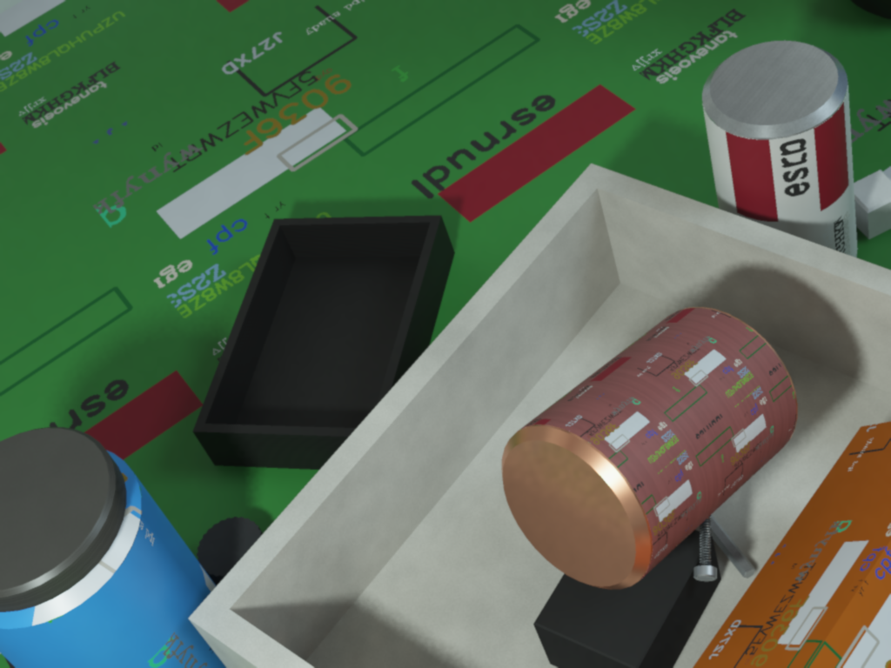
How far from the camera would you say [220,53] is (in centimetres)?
100.2

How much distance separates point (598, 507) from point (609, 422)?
0.032 meters

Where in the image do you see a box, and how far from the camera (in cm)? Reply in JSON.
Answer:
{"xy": [628, 616], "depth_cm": 60.1}

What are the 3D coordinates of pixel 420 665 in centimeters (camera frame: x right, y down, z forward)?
(-1.1, 15.0, 65.4)

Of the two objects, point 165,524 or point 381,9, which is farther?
point 381,9

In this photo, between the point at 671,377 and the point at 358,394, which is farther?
the point at 358,394

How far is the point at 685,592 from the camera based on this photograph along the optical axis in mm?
607

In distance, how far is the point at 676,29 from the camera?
0.897m

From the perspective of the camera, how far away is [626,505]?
0.532 m

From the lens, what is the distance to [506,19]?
37.23 inches

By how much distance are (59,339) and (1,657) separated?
210 millimetres

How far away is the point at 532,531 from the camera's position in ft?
1.904

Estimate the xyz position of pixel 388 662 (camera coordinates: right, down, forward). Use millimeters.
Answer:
(-26, 150, 659)

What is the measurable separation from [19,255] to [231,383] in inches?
8.95

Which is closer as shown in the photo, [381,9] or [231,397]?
[231,397]

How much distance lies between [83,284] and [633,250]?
34.9 cm

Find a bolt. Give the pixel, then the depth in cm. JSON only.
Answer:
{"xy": [705, 554], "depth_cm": 60.7}

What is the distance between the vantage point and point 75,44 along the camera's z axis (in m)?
1.055

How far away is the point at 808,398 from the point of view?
693 mm
